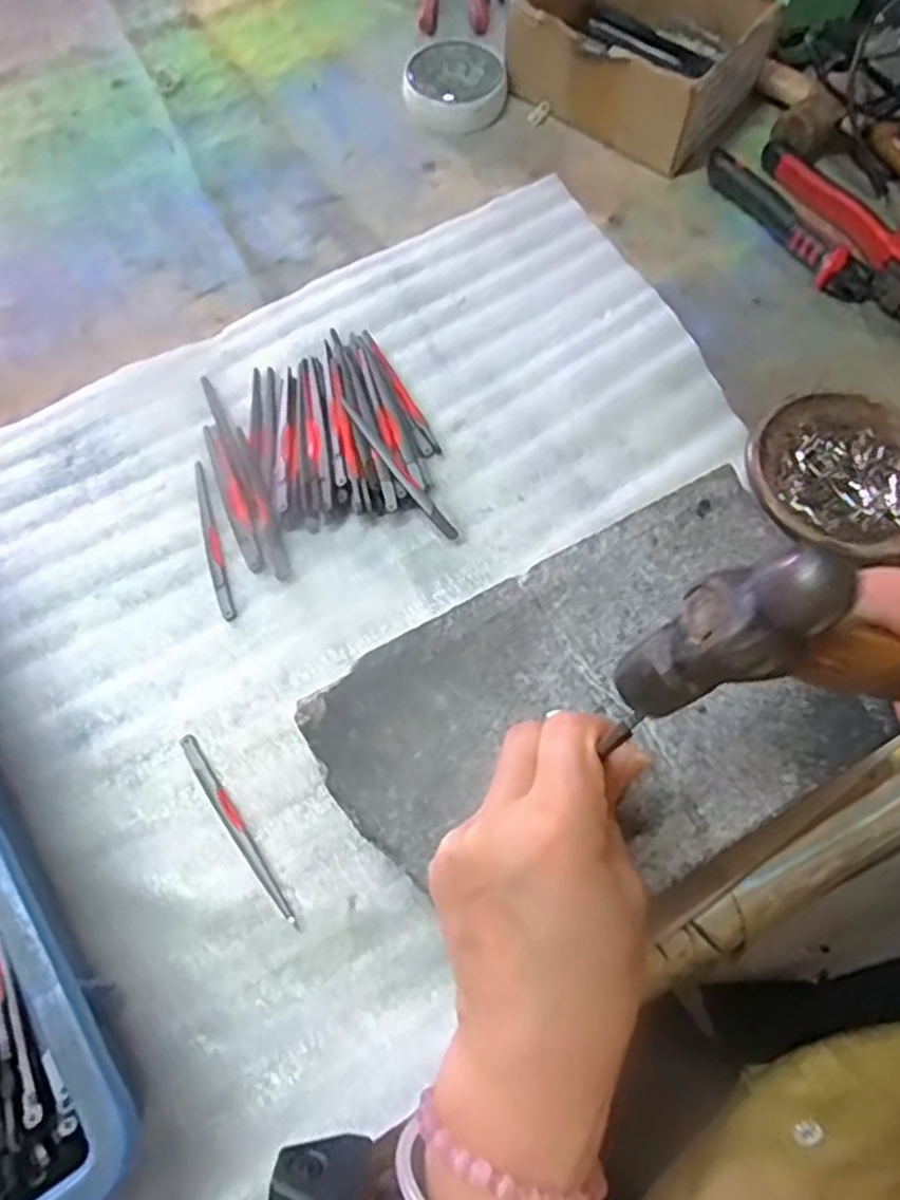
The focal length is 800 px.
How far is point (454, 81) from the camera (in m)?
0.596
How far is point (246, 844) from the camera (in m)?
0.385
